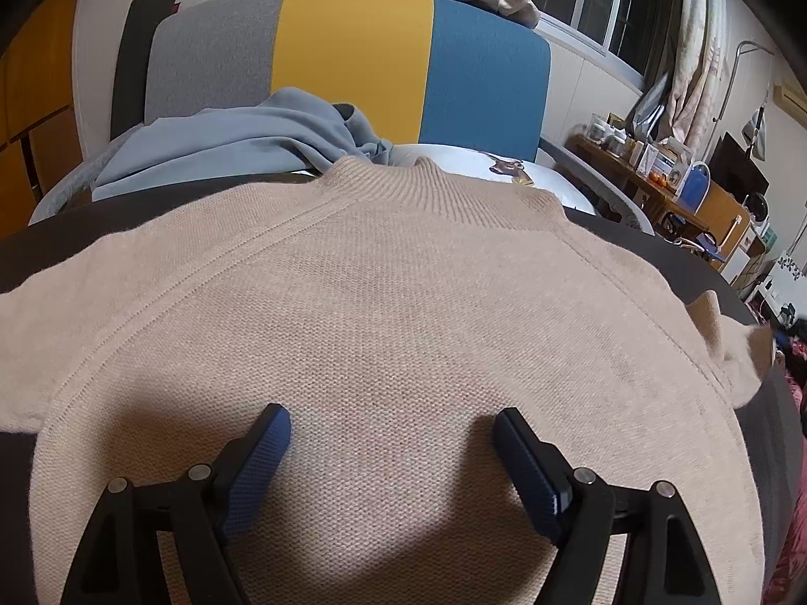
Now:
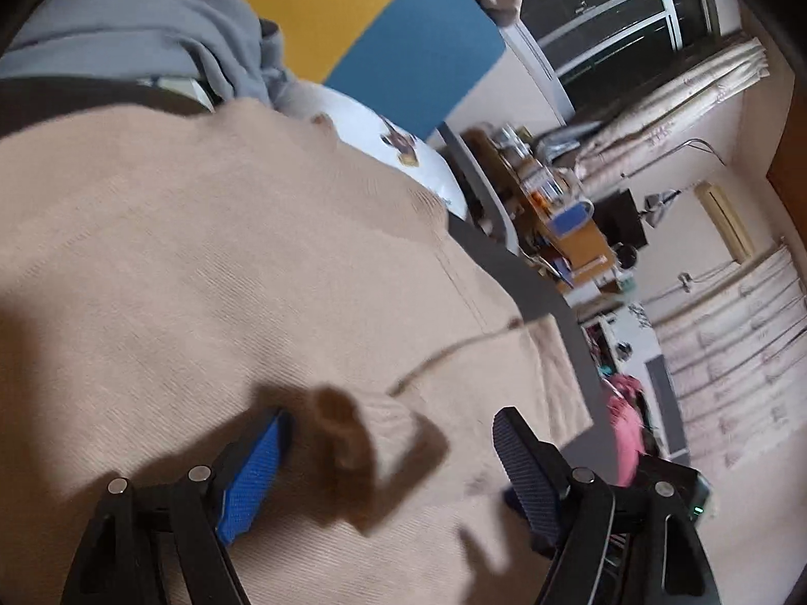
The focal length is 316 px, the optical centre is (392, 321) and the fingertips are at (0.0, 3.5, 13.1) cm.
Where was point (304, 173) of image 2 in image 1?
[416, 200]
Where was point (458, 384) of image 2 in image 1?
[620, 352]
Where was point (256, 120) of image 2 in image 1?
[362, 172]
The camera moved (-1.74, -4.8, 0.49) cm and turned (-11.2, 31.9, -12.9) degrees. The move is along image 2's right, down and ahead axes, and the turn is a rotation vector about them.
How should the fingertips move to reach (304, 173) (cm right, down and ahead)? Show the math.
Match in image 1: (416, 200)
Lens distortion: too large to triangulate
Depth by eye: about 19.2 cm
Right of the camera: about -6.0 cm
Down from the camera: about -10.0 cm
Offset = (right, down, depth) - fingertips = (-6.0, -10.0, 19.2) - (0.0, 3.5, 13.1) = (-6.0, -13.5, 6.1) cm
Between the fingers? no
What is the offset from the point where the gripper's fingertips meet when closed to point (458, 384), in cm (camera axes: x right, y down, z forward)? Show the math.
Match in image 1: (620, 352)
Lens distortion: too large to triangulate
Depth by eye: about 20.6 cm
Right of the camera: about 4.4 cm
Down from the camera: about 4.3 cm
Offset = (right, down, depth) - fingertips = (4.4, 4.3, 20.6) - (0.0, 3.5, 13.1) = (4.4, 0.8, 7.5) cm
Between the fingers? no
